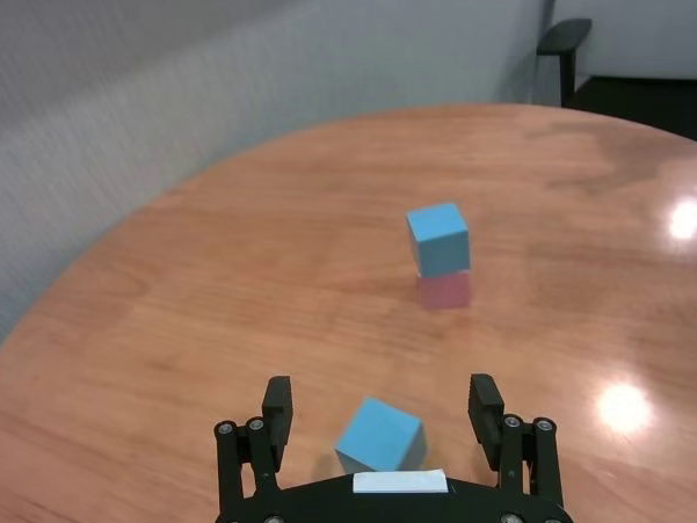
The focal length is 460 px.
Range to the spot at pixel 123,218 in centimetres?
roughly 47.3cm
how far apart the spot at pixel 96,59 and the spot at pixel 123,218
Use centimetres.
roughly 15.2cm
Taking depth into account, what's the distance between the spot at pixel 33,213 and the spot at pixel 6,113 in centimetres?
roughly 8.6cm
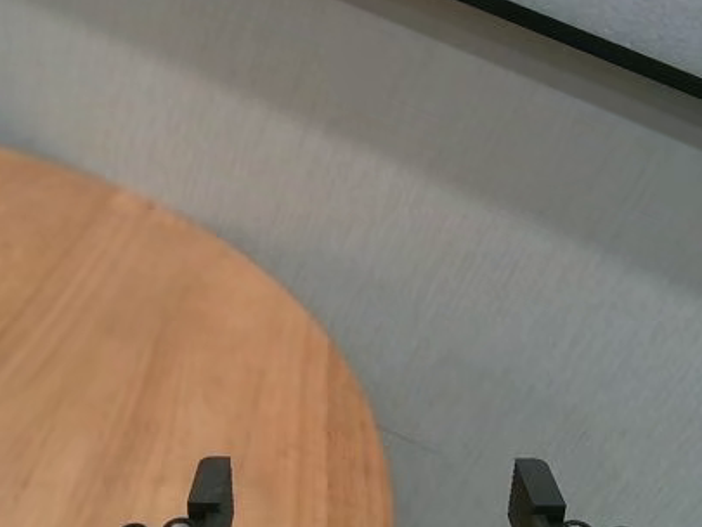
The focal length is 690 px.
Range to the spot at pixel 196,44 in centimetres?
roughly 53.9cm
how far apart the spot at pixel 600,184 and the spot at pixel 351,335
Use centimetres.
roughly 23.6cm
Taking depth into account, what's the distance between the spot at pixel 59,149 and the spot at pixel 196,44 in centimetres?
roughly 16.6cm
